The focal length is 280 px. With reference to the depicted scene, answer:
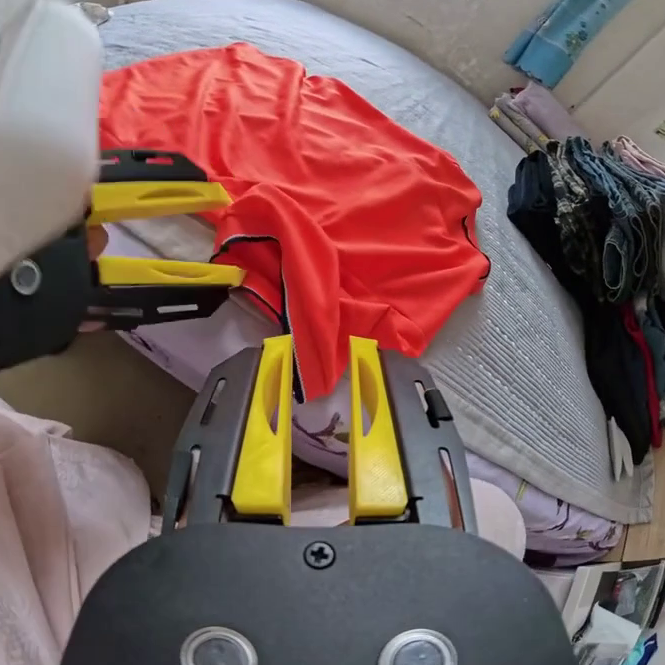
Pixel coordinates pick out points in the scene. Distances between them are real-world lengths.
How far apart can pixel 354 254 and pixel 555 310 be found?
1.713ft

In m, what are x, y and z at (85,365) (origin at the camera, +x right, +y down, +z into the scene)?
(-0.647, 0.084, 0.563)

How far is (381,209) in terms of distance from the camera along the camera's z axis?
0.309 m

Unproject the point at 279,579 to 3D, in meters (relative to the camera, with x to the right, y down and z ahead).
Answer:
(-0.009, 0.044, 0.038)

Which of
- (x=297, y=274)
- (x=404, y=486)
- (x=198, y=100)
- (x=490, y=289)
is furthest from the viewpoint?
(x=490, y=289)

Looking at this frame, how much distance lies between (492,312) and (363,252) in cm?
22.5

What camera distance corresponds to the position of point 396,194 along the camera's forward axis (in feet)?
1.053

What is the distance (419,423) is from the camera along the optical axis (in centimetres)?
7.8

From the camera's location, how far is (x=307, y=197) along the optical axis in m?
0.297

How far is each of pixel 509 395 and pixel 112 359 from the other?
0.858 m

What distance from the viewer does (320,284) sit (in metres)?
0.231

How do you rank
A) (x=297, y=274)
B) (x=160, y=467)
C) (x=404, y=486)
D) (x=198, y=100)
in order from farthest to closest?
1. (x=160, y=467)
2. (x=198, y=100)
3. (x=297, y=274)
4. (x=404, y=486)

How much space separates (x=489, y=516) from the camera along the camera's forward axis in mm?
191

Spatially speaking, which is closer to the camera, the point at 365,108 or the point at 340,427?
the point at 340,427

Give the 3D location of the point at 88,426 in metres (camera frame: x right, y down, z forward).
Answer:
(-0.603, 0.230, 0.513)

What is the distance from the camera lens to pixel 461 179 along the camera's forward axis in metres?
0.419

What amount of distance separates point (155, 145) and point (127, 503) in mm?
381

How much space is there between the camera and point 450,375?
29.7 centimetres

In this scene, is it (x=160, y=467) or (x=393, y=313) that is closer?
(x=393, y=313)

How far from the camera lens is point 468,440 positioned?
0.922 feet

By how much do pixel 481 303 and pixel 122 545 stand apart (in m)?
0.492

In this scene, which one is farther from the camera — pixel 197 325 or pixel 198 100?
pixel 198 100

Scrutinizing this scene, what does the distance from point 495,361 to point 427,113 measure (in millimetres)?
810
